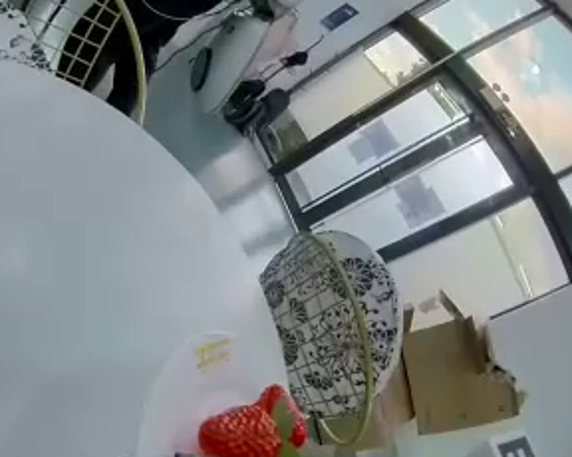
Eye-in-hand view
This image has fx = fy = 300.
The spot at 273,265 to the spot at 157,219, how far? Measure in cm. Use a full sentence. The segment joining the spot at 273,265 and the spot at 157,219 has a length of 50.3 cm.
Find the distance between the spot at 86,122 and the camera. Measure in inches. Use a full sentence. The distance between the lens and the spot at 86,122 is 10.0 in.
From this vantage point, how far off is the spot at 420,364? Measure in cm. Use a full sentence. The spot at 420,364 has a depth from the camera of 224.7 cm.
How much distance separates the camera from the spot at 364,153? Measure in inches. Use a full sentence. The spot at 364,153 lies at roughly 147.9 in from the camera.
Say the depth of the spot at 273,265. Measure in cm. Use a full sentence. The distance between the lens and the spot at 273,265 is 75.8 cm.
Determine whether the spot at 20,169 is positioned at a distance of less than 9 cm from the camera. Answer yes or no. no
